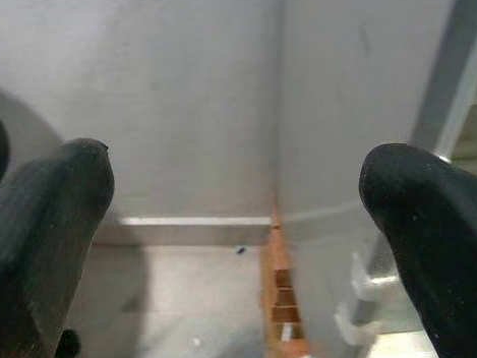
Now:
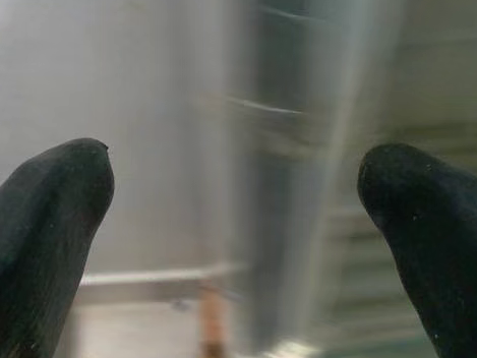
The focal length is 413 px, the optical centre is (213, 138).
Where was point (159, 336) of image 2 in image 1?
[223, 274]
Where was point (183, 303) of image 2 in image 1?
[246, 249]
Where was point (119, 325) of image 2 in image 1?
[187, 263]
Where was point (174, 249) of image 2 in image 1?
[242, 198]
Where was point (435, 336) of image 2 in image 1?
on the gripper
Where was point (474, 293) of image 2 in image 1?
on the gripper
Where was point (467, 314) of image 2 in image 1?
on the gripper
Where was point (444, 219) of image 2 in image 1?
on the gripper
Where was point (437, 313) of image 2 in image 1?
on the gripper
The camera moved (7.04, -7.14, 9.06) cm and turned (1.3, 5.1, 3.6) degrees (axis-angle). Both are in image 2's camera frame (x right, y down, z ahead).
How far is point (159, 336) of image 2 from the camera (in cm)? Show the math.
Match in image 1: (223, 274)
Lens distortion: small
Corrected for the turn = (223, 274) rotated by (-1.3, -5.1, -3.6) degrees = (195, 285)
Parallax in y = 285 - 336 = -51 px
Pixels from centre = 285 - 138 = 147 px
Depth = (focal length · move down - pixels from centre · move ahead) / parallax = (413 · (-7.14) - 147 · 9.06) / (-51) = (-2948.82 - 1331.82) / (-51) = -4280.64 / (-51) = 83.9 cm
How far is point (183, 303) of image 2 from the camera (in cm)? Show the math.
Match in image 1: (246, 249)
Lens distortion: small
Corrected for the turn = (246, 249) rotated by (-1.3, -5.1, -3.6) degrees = (216, 258)
Parallax in y = 258 - 303 = -45 px
Pixels from centre = 258 - 138 = 120 px
Depth = (focal length · move down - pixels from centre · move ahead) / parallax = (413 · (-7.14) - 120 · 9.06) / (-45) = (-2948.82 - 1087.2) / (-45) = -4036.02 / (-45) = 89.7 cm
